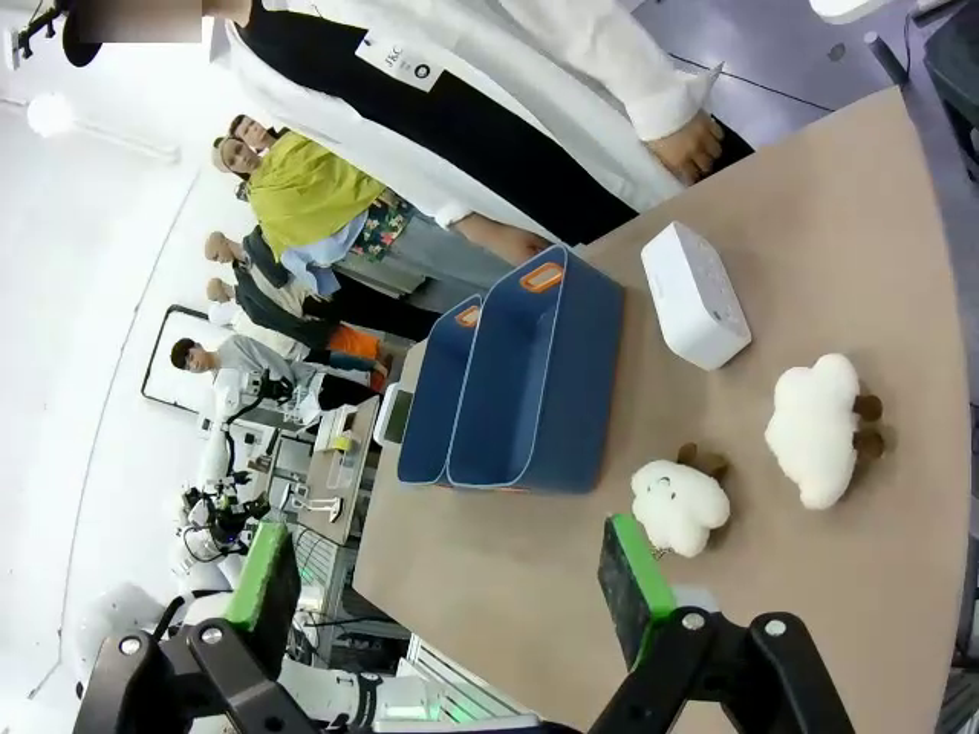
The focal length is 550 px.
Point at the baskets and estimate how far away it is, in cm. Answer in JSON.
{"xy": [543, 398], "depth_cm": 54.6}
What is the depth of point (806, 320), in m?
0.40
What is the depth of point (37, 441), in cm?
363.5
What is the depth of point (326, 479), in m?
2.36
